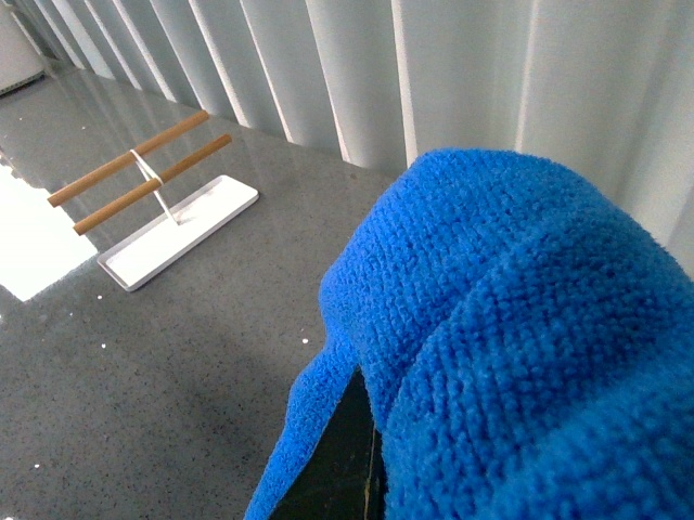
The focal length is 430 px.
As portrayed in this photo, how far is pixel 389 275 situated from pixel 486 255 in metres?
0.016

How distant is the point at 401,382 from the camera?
65mm

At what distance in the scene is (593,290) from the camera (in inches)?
2.42

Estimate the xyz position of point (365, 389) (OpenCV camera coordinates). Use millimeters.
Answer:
(3, 21, 74)

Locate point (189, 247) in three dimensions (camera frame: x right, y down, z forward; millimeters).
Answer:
(-235, -26, 642)

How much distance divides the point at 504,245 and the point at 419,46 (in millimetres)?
506

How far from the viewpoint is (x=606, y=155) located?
0.460 meters

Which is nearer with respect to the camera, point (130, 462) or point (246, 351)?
point (130, 462)

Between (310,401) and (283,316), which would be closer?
(310,401)

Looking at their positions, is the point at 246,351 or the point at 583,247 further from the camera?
the point at 246,351

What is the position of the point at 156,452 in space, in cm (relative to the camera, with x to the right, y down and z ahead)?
(-18.8, 18.5, 42.2)

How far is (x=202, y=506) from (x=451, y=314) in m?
0.404

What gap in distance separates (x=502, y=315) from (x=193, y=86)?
3.361 feet

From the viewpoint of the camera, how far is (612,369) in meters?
0.058

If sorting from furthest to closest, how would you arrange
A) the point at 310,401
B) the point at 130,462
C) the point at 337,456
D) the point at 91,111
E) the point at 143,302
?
the point at 91,111 > the point at 143,302 > the point at 130,462 > the point at 310,401 > the point at 337,456

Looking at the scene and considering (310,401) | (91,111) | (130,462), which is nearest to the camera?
(310,401)

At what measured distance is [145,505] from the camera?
0.388 meters

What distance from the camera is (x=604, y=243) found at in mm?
65

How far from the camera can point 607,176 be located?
47.6cm

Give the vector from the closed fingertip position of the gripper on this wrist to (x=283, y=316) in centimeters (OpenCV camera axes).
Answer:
(-8.4, 4.0, 41.9)

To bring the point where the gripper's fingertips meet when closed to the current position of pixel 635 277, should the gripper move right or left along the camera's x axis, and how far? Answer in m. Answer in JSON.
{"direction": "right", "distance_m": 0.035}

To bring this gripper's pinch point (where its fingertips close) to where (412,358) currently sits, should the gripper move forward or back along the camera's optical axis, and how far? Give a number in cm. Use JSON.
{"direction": "back", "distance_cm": 3.6}

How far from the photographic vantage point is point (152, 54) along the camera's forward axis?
98.1cm

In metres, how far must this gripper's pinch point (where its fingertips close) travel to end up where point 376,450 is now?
0.036

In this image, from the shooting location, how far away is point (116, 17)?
98.2 centimetres

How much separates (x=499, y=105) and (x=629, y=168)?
15.7 cm

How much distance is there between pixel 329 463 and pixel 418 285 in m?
0.030
